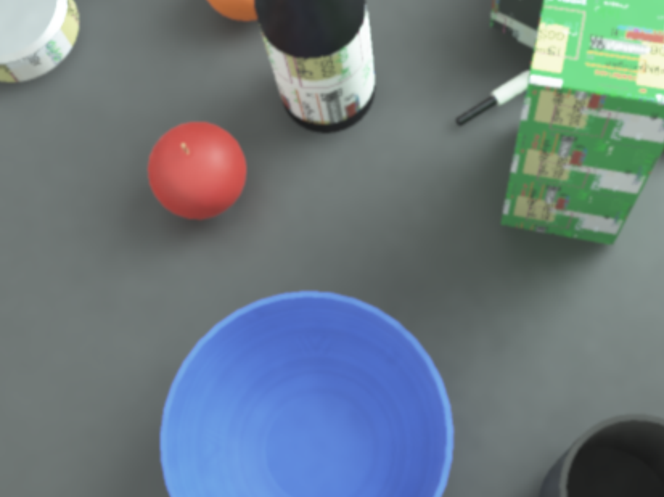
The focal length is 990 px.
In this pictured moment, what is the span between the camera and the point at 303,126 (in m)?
0.67

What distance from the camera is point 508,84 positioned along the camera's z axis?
65.5 cm

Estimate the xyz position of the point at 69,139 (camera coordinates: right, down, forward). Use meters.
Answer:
(-0.182, -0.076, 0.684)

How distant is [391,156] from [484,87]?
0.261 ft

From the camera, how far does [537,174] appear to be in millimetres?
549

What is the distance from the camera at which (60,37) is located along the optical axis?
2.245 feet

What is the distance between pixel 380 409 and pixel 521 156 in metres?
0.17

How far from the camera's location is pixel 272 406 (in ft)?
1.99

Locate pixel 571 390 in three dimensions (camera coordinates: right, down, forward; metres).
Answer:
(0.143, 0.084, 0.597)

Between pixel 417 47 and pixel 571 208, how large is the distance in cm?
17.2

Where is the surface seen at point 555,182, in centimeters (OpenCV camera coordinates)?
(12.4, -3.7, 55.4)

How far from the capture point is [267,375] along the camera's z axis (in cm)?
60.2

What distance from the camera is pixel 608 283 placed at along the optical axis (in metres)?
0.62

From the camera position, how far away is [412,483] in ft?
1.85

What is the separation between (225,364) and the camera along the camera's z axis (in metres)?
0.58
